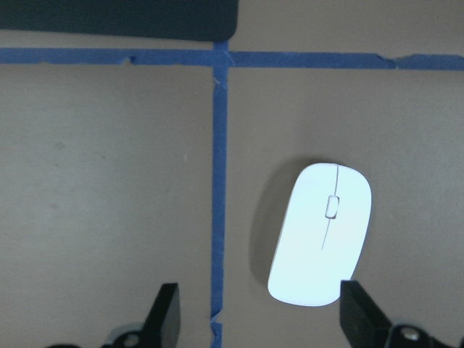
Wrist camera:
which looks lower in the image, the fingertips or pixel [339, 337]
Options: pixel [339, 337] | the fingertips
pixel [339, 337]
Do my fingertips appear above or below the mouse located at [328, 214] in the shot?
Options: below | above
below
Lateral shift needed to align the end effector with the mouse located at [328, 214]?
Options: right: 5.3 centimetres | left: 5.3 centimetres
right: 5.3 centimetres
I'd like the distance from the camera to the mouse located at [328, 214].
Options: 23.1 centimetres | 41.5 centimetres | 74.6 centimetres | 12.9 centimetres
23.1 centimetres
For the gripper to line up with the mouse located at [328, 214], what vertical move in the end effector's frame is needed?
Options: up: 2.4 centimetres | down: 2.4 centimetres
up: 2.4 centimetres
